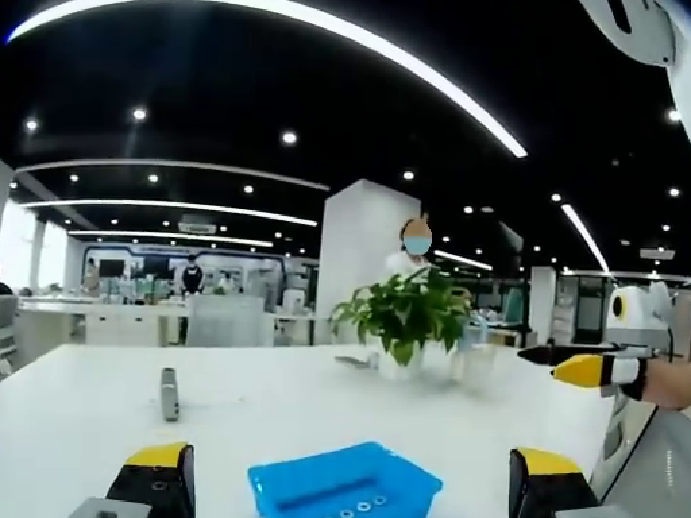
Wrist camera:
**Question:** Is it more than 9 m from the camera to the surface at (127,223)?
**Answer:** No

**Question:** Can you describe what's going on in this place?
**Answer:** This looks like a large, modern office with a black ceiling, curved strip lights and a white table in front. A leafy green plant and a blue tray holding a few small rings sit on the table, with robotic parts at the edges of the view. Several people are in the background, including one behind the plant wearing a light blue face mask.

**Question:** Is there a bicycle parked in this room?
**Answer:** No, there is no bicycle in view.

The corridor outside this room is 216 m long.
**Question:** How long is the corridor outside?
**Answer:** 216 m

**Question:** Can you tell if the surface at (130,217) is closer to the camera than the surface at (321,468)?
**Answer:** No

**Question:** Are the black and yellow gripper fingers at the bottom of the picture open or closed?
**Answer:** They are open, with a wide gap between them.

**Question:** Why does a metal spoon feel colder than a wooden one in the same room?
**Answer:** Metal conducts heat away from your hand faster than wood does.

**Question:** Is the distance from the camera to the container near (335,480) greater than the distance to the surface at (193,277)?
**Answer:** No

